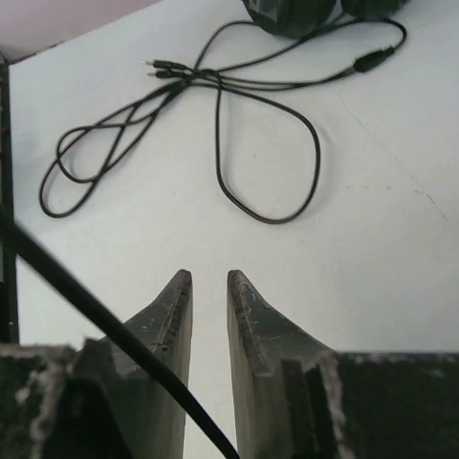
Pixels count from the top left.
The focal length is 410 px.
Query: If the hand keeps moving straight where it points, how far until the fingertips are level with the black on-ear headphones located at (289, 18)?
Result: The approach depth from the fingertips to the black on-ear headphones located at (289, 18) is about 0.277 m.
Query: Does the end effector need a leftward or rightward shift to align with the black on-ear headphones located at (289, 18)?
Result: To center on the black on-ear headphones located at (289, 18), the arm must translate right.
